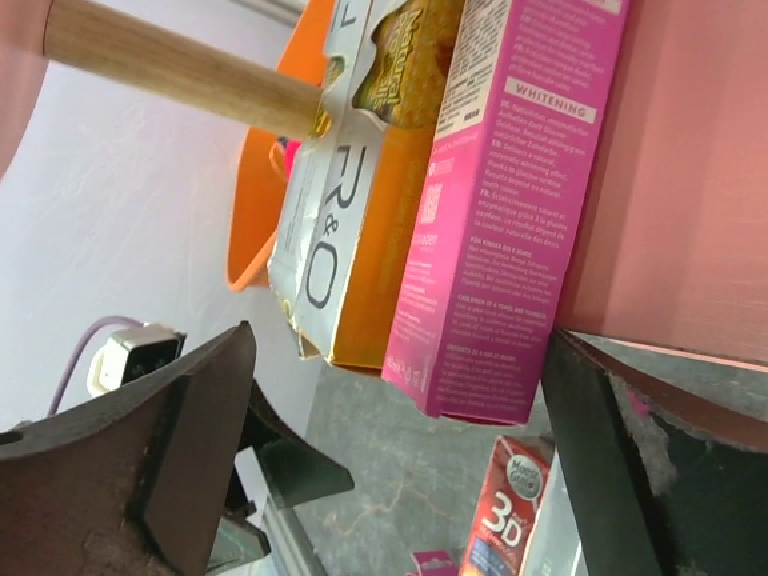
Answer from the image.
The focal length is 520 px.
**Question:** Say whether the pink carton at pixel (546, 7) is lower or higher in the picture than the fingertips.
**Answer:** higher

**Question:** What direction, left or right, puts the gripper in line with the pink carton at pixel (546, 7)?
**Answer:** right

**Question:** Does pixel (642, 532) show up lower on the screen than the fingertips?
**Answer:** yes

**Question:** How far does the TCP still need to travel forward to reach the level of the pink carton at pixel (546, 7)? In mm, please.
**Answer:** ~55 millimetres

